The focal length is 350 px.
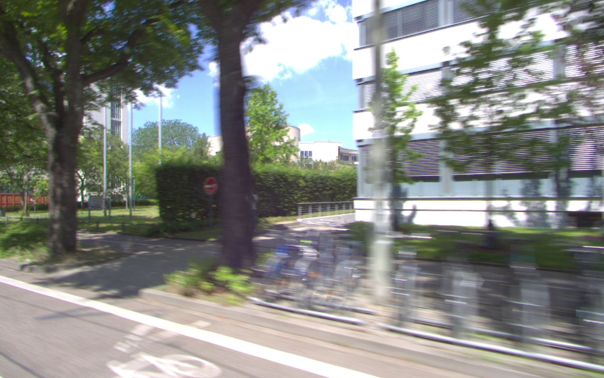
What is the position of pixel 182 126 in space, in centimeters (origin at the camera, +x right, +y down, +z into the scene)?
(-1999, -996, 5765)

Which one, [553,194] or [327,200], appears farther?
[327,200]

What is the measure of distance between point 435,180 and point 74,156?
13.8 m

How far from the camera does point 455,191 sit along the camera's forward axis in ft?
50.4

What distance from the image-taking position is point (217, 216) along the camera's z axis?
16.5 metres

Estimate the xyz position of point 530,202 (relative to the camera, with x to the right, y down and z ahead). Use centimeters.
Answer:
(909, 51, 1380)

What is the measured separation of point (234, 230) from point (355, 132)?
516 inches

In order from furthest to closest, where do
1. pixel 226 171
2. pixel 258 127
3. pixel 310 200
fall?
pixel 258 127 → pixel 310 200 → pixel 226 171

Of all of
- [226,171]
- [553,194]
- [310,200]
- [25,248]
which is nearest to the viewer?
[226,171]

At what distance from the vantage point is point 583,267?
4046 mm

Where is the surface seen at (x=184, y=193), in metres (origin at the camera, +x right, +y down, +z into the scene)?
(-5.10, 0.18, 15.01)

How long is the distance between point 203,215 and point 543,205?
14.2 m

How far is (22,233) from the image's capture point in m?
10.2

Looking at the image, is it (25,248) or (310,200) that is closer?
(25,248)

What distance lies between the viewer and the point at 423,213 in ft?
52.4

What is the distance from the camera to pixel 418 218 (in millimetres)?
16099

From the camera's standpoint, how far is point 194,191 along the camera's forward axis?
1520cm

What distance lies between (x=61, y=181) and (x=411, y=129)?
12.0 m

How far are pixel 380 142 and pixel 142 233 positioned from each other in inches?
479

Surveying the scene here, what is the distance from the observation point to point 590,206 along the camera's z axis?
42.1 feet

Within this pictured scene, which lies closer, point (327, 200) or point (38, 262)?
point (38, 262)

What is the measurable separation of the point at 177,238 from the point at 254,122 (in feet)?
60.8

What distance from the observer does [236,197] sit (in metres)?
5.69
